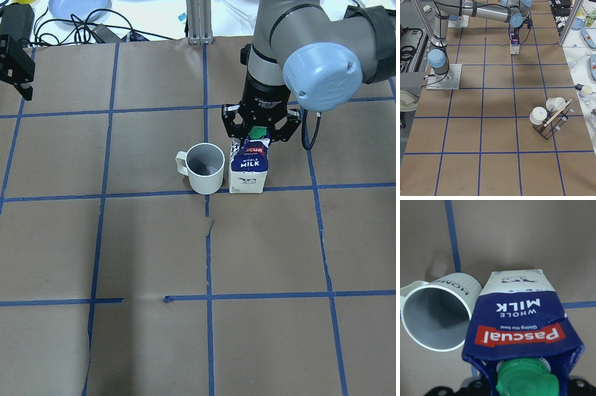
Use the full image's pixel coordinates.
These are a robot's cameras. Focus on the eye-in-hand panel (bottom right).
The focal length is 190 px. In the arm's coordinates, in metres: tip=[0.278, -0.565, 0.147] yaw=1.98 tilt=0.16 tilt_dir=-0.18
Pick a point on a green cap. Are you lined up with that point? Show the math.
Green cap: pixel (524, 377)
Where the gripper would land: (520, 311)
Offset right in the picture ~ 0.004 m
Offset up in the picture ~ 0.026 m, after correcting for the viewing angle (in raw pixels, the point is below the landing spot)
Picture right, in the arm's axes = (cos(yaw), sin(yaw)) = (cos(1.98), sin(1.98)) = (-0.398, 0.917)
Picture up, in the arm's axes = (-sin(yaw), cos(yaw)) = (-0.917, -0.398)
Move = offset right * picture right + offset up * picture up = 0.004 * (-0.398, 0.917) + 0.026 * (-0.917, -0.398) = (-0.025, -0.007) m
Target = tip + move = (0.278, -0.565) + (-0.025, -0.007) = (0.253, -0.572) m
Length of the move = sqrt((-0.025)**2 + (-0.007)**2) = 0.026 m
Lined up (within 0.02 m)? 0.026 >= 0.02, so no
